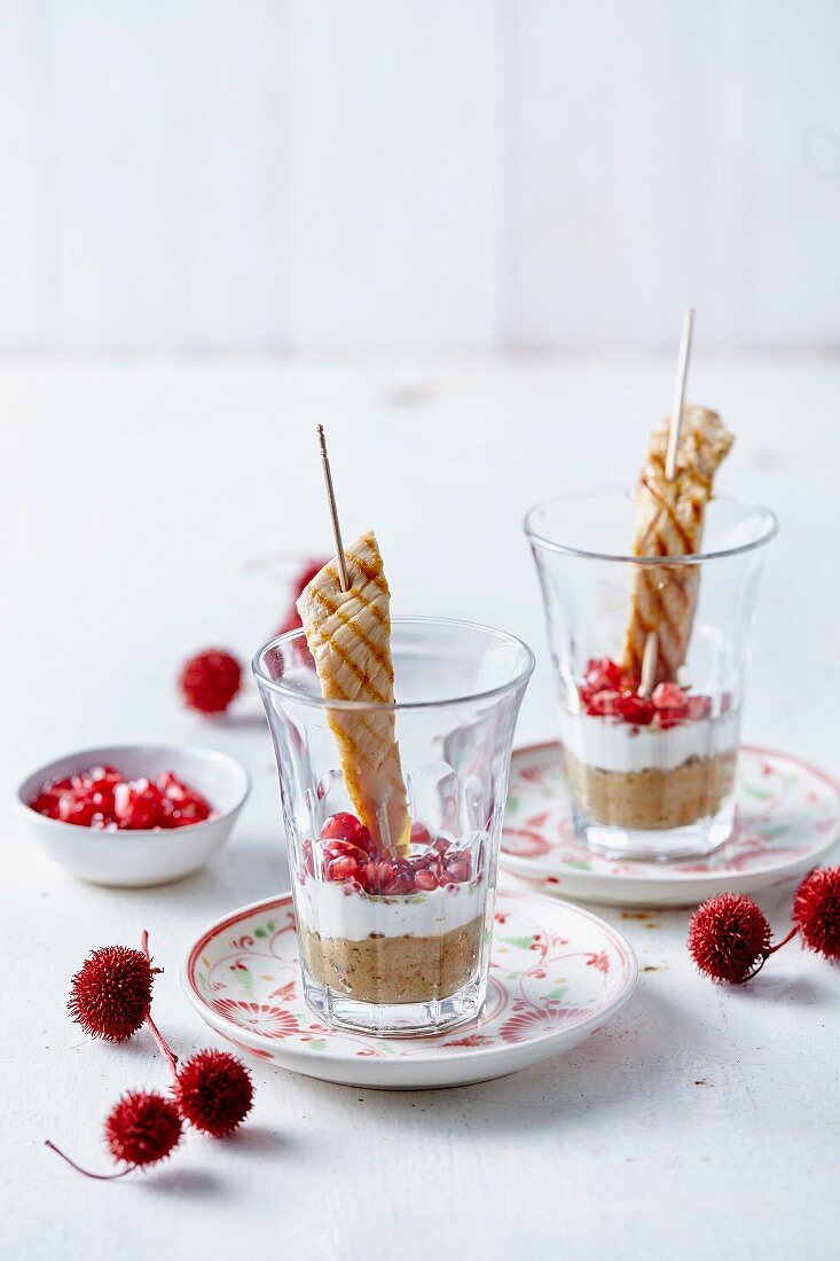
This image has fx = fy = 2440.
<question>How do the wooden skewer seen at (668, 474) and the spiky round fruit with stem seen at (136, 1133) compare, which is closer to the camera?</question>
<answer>The spiky round fruit with stem</answer>
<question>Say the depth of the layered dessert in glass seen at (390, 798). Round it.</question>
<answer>Approx. 65 centimetres</answer>
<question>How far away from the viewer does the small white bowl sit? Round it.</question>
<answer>Approx. 73 centimetres</answer>
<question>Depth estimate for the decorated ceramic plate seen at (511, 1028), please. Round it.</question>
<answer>Approx. 65 centimetres</answer>
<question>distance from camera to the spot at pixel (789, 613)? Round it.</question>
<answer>Approx. 98 centimetres</answer>
